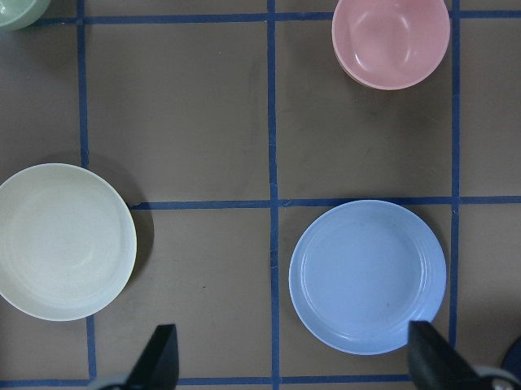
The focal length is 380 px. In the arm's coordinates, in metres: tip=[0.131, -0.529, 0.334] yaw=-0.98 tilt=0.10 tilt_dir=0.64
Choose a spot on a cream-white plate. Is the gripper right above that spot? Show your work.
Cream-white plate: pixel (65, 240)
Spot straight below the gripper: (274, 239)
Error right in the picture ≈ -0.273 m
Error up in the picture ≈ 0.005 m
Picture right, in the arm's axes = (cos(yaw), sin(yaw)) = (cos(-0.98), sin(-0.98)) = (0.557, -0.830)
Picture up, in the arm's axes = (-sin(yaw), cos(yaw)) = (0.830, 0.557)
Move = error right × picture right + error up × picture up = -0.273 × (0.557, -0.830) + 0.005 × (0.830, 0.557) = (-0.148, 0.229) m
Target = tip + move = (0.131, -0.529) + (-0.148, 0.229) = (-0.017, -0.300) m
Length of the move = √((-0.148)² + 0.229²) = 0.273 m
Lined up (within 0.02 m)? 0.273 ≥ 0.02, so no
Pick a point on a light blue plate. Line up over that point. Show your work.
Light blue plate: pixel (368, 275)
Spot straight below the gripper: (274, 239)
Error right in the picture ≈ 0.124 m
Error up in the picture ≈ -0.049 m
Picture right, in the arm's axes = (cos(yaw), sin(yaw)) = (cos(-0.98), sin(-0.98)) = (0.557, -0.830)
Picture up, in the arm's axes = (-sin(yaw), cos(yaw)) = (0.830, 0.557)
Move = error right × picture right + error up × picture up = 0.124 × (0.557, -0.830) + (-0.049) × (0.830, 0.557) = (0.028, -0.130) m
Target = tip + move = (0.131, -0.529) + (0.028, -0.130) = (0.159, -0.659) m
Length of the move = √(0.028² + (-0.130)²) = 0.133 m
Lined up already (within 0.02 m)? 0.133 ≥ 0.02, so no
